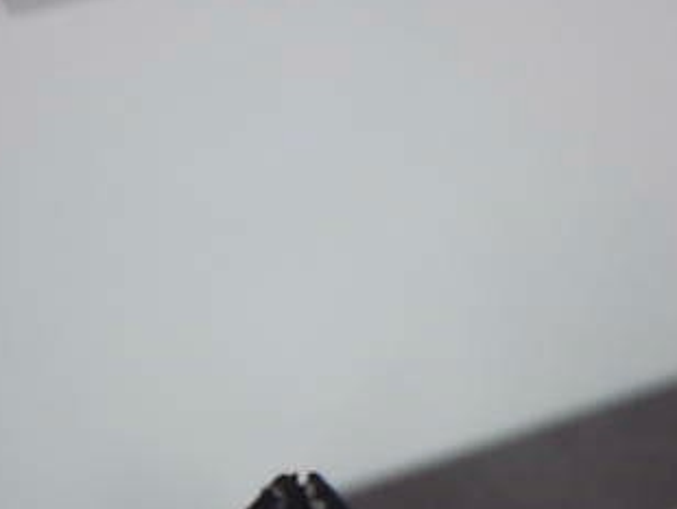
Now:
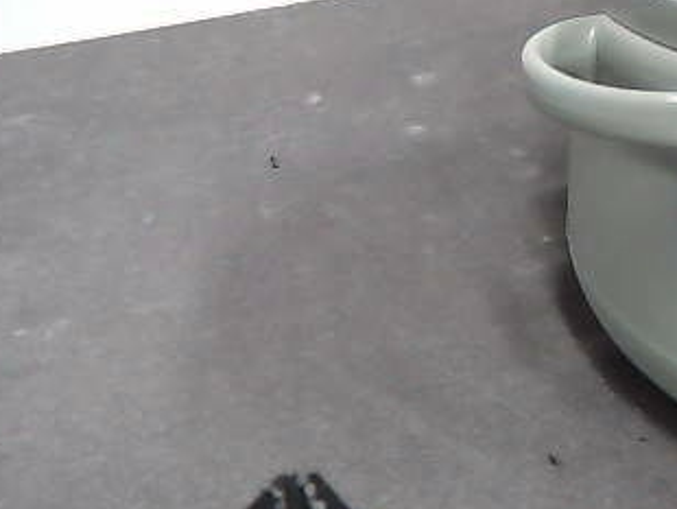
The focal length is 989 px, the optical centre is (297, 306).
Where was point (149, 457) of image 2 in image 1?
out of view
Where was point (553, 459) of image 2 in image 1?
out of view
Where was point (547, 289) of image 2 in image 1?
out of view
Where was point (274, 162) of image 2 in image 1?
out of view
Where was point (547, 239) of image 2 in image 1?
out of view
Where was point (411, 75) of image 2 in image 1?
out of view
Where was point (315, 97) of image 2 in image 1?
out of view
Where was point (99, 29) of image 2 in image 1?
out of view
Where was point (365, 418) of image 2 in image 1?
out of view
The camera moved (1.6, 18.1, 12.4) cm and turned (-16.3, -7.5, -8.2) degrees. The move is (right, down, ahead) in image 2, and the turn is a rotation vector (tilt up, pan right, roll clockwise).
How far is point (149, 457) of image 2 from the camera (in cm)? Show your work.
Match in image 1: out of view, so can't triangulate
Depth by eye ~ 33.1 cm
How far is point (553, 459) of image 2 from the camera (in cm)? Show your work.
Match in image 1: out of view, so can't triangulate
Depth by eye ~ 30.2 cm
